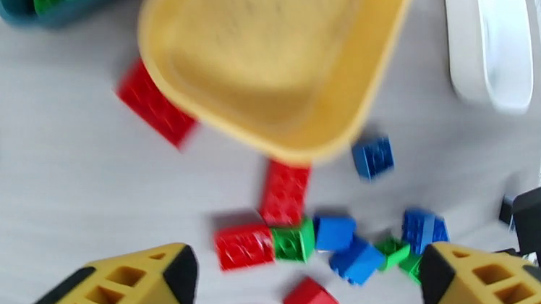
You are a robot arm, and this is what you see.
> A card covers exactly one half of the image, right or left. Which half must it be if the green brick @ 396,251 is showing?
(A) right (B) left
B
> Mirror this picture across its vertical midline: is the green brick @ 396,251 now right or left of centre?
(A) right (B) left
B
